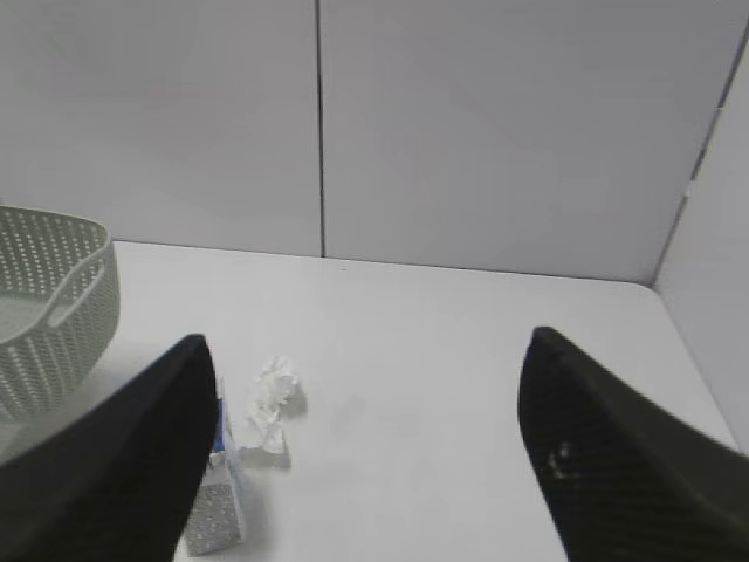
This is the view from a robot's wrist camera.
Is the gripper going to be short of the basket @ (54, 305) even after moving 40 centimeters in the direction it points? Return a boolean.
False
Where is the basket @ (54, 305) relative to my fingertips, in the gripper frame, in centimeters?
Move the gripper 19.1 centimeters left, 9.9 centimeters down and 21.8 centimeters forward.
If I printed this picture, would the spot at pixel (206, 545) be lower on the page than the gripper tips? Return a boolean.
True.
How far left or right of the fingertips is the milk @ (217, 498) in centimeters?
Something like 9.2 centimeters left.
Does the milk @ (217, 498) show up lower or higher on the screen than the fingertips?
The milk @ (217, 498) is lower in the image.
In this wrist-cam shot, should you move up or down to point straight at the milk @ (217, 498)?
That's a move down.
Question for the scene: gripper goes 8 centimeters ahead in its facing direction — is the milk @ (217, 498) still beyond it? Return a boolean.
True
